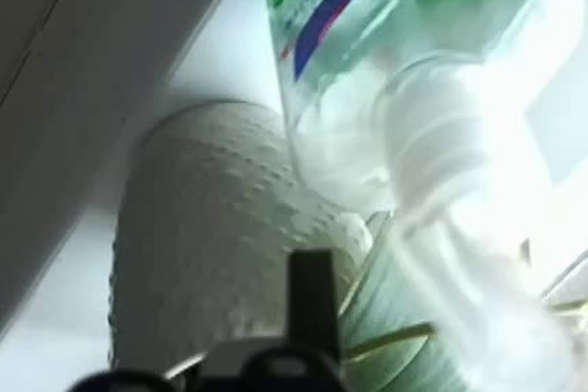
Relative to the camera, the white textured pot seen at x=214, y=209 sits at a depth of 11.4 inches.
